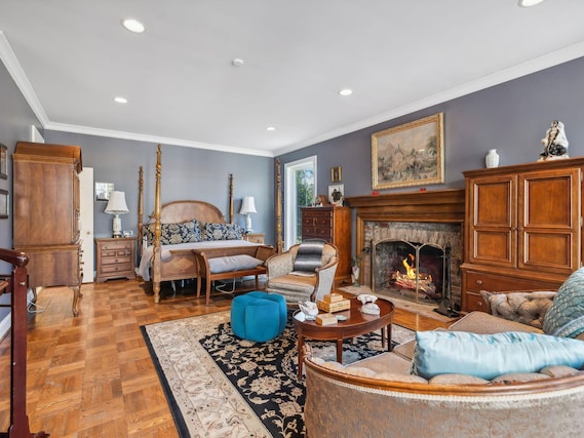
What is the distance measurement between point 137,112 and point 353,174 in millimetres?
3608

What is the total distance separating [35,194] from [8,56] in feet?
4.56

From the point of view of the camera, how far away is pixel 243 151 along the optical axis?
6.95 metres

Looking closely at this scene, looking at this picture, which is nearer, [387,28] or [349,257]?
[387,28]

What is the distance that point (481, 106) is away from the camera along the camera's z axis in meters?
3.55

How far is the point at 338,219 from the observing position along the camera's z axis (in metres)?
5.01

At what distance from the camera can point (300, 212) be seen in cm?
684

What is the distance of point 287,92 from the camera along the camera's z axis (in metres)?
3.79

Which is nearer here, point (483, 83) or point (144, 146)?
point (483, 83)

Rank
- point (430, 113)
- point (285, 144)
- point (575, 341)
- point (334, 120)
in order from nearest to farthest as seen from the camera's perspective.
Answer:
point (575, 341) < point (430, 113) < point (334, 120) < point (285, 144)

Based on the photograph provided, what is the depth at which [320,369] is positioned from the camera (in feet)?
3.10

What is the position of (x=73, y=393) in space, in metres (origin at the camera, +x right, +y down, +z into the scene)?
(-1.48, 1.18, 1.96)

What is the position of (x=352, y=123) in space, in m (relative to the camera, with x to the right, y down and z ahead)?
(1.02, -1.63, 5.11)

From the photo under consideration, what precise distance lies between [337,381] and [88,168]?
5.90 meters

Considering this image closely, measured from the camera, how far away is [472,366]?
3.01ft

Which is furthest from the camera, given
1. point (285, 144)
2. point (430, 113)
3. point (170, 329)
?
point (285, 144)

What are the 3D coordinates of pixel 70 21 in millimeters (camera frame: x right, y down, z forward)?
(-1788, -1595, 2332)

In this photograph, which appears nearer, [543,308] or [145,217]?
[543,308]

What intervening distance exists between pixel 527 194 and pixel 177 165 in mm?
5704

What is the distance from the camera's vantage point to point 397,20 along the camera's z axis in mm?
2420

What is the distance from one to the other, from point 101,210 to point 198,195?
6.09 ft

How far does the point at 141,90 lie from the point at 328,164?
3.37 metres

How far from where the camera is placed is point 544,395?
0.79m
